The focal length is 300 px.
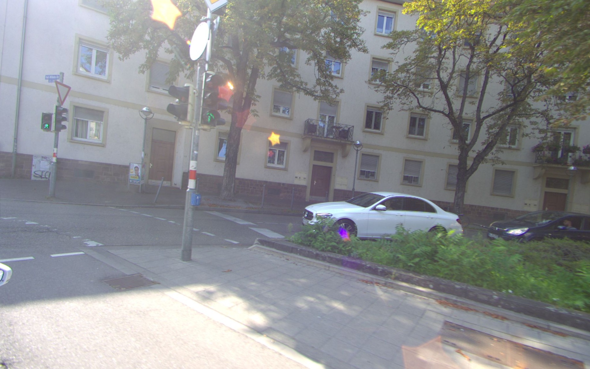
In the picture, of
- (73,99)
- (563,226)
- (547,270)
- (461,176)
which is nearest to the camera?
(547,270)

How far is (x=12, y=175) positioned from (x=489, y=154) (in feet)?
75.5

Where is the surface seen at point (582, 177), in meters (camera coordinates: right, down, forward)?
(18.06, -0.90, 19.15)

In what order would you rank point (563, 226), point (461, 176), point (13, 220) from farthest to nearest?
1. point (461, 176)
2. point (563, 226)
3. point (13, 220)

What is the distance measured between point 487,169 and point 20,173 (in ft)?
84.2

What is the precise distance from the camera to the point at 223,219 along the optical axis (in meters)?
9.83

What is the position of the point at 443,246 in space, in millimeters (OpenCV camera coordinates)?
(2494, 875, 5125)

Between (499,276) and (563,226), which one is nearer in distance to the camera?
(499,276)

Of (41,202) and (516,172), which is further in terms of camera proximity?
(516,172)

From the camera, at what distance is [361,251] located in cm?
554

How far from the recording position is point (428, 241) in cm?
560

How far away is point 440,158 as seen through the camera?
20.3 metres

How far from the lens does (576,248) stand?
24.4 ft

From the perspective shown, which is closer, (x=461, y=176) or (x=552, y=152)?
(x=461, y=176)

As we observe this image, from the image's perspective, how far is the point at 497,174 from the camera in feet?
66.3

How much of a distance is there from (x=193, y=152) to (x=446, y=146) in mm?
16149

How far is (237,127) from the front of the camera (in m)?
14.0

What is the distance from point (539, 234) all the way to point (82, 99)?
19013 mm

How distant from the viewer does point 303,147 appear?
1906cm

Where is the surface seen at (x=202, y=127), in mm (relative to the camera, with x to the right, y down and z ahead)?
(-1561, -1040, 5042)

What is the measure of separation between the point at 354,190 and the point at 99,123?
13.7 meters

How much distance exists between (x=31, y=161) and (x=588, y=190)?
30.6 metres

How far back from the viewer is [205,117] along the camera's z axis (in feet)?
15.7
